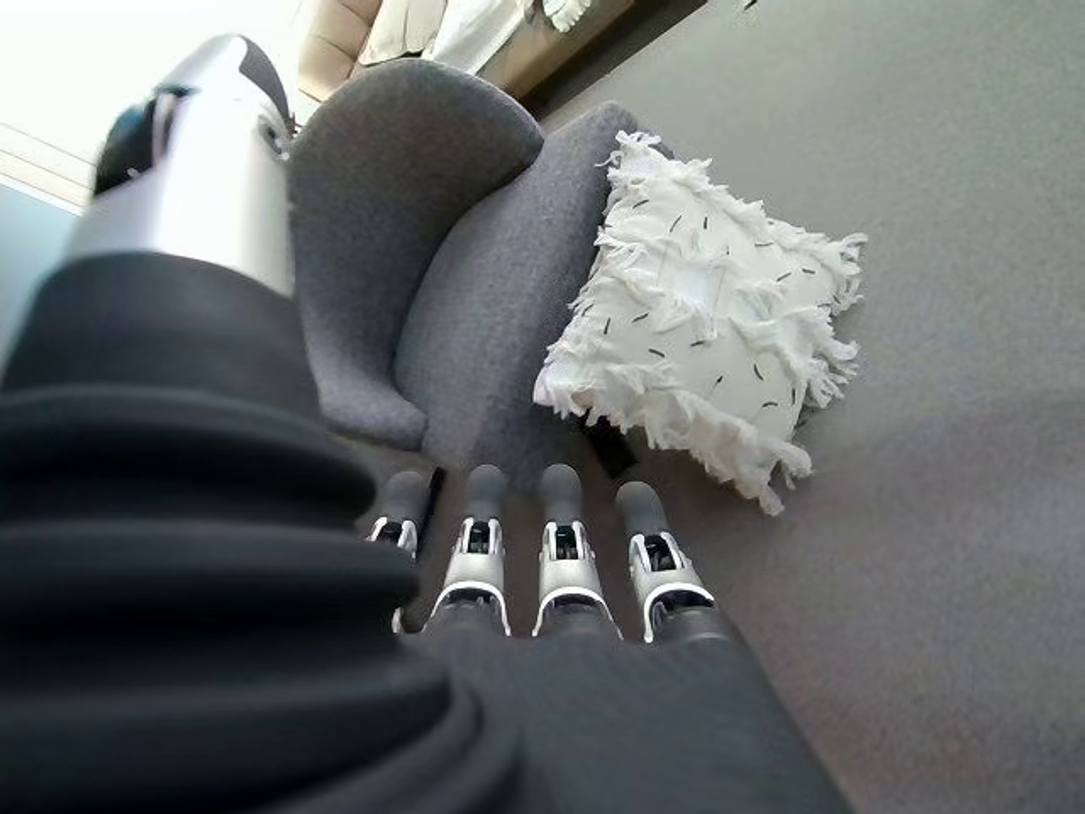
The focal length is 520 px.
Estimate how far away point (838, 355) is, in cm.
76.4
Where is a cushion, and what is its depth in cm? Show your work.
Pixel: (699, 340)
Edge pixels: (593, 268), (840, 385)
Span in the image = sqrt((840 - 593)**2 + (385 - 268)**2) = 273 px
Real span ~ 39.1 cm
Depth = focal length * real span / span in the image = 520 * 39.1 / 273 = 74.5 cm
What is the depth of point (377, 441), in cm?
88.6
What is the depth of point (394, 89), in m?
1.01
